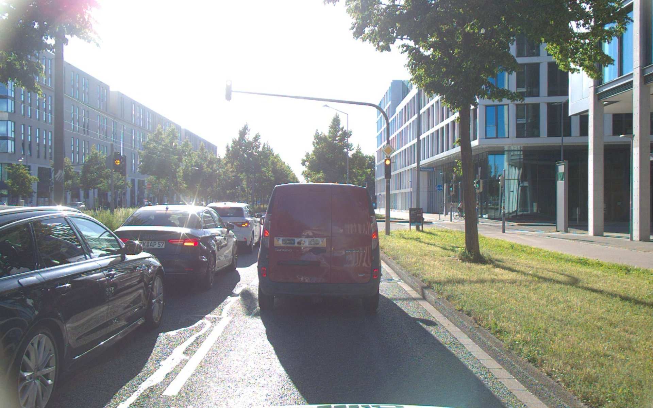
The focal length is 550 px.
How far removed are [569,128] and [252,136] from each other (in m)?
36.9

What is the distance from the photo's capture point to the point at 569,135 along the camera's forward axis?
48139 millimetres

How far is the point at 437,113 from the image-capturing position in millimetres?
68025

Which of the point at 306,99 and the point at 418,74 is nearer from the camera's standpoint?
the point at 418,74

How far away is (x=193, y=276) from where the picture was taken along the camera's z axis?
8.90 metres

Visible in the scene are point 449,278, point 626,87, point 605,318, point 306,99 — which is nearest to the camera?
point 605,318

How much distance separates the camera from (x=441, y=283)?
9.55 meters

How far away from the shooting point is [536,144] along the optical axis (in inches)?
1922

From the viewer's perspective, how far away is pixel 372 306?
784cm

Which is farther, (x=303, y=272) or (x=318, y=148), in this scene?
(x=318, y=148)

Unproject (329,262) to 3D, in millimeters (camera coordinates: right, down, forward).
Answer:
(-29, 813, 7590)

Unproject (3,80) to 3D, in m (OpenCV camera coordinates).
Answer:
(-8.99, -3.14, 15.02)

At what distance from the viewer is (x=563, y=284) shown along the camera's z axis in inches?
378

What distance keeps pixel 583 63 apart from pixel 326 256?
8392 millimetres

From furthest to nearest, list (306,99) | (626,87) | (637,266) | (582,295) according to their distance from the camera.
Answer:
(626,87) > (306,99) > (637,266) > (582,295)

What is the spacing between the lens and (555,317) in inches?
272

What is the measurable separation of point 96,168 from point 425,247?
233 ft

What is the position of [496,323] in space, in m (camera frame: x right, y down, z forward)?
(1.94, 1.38, 6.46)

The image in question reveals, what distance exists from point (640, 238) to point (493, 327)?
72.7ft

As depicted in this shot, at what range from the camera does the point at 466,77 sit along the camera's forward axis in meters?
13.6

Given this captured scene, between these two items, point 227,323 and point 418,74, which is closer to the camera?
point 227,323

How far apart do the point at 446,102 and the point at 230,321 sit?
895 cm

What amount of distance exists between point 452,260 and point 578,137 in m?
40.1
